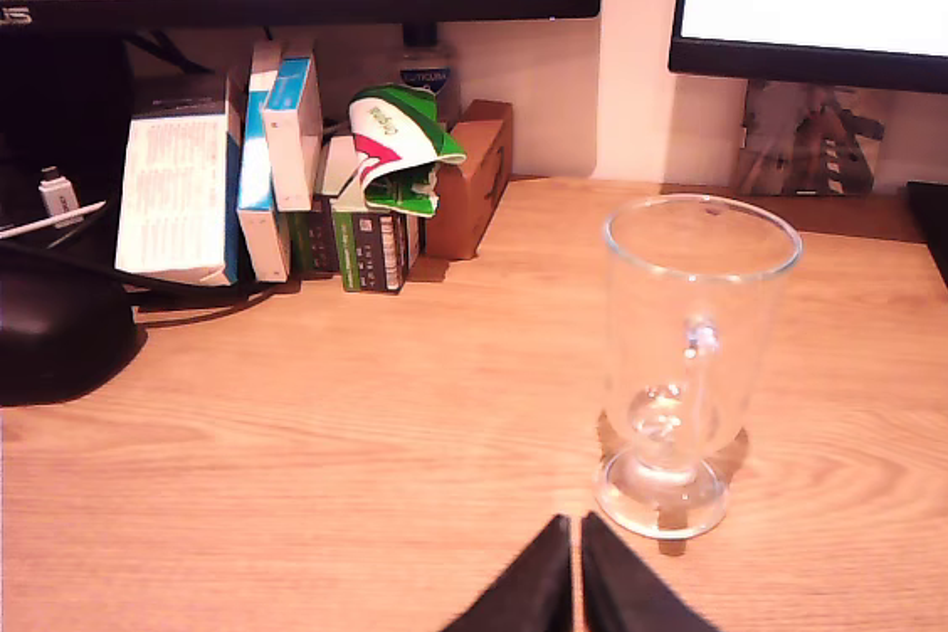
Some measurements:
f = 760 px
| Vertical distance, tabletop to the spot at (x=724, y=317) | 9.9 cm. |
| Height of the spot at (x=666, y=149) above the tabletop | 2.3 cm. |
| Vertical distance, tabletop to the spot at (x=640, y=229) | 10.4 cm. |
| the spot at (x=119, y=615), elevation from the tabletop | 0.0 cm. |
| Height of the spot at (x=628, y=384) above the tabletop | 6.4 cm. |
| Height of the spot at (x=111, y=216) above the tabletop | 2.0 cm. |
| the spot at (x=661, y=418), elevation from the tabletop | 5.8 cm. |
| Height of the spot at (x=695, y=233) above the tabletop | 10.1 cm. |
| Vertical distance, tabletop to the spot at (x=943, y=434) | 0.0 cm. |
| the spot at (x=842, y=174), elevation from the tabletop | 1.5 cm. |
